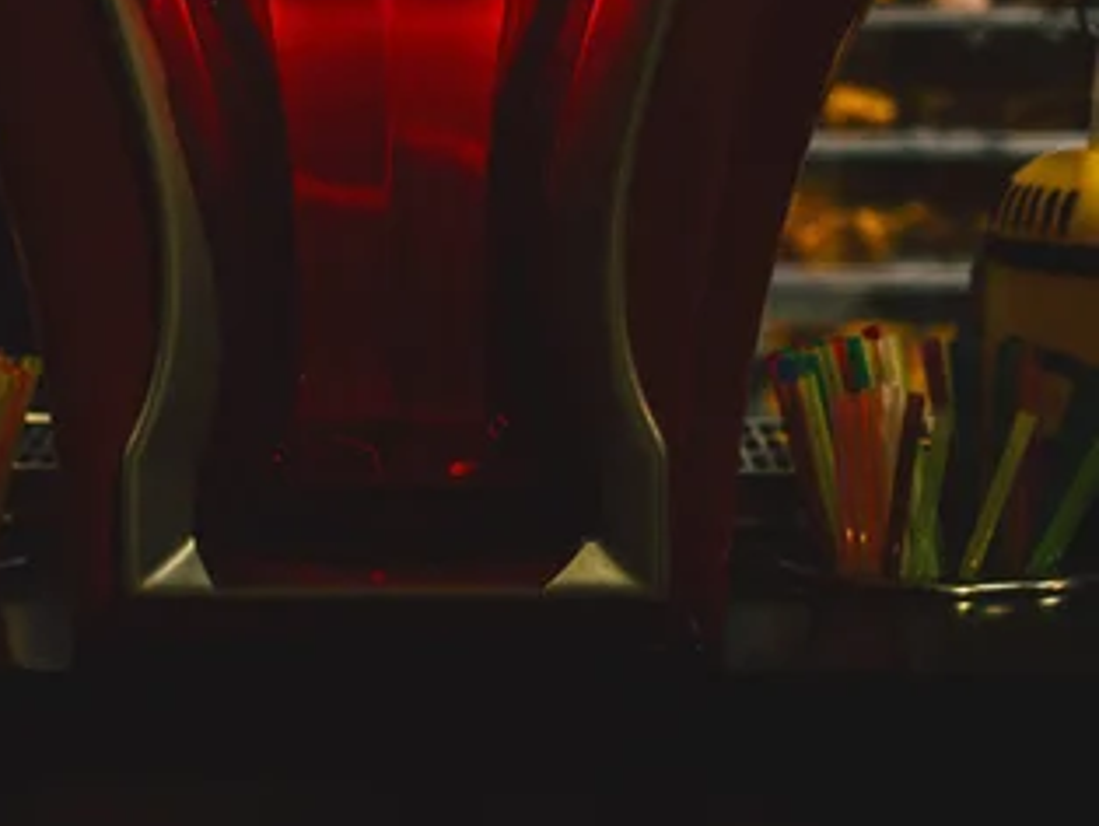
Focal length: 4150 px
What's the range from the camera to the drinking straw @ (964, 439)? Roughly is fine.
approximately 2.2 m
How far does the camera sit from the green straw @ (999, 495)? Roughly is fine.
approximately 2.1 m
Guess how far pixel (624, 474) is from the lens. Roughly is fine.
approximately 2.0 m
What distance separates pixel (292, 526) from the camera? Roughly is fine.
approximately 2.0 m
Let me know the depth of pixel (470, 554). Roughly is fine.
approximately 2.0 m
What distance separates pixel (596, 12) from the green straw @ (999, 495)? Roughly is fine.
approximately 0.3 m
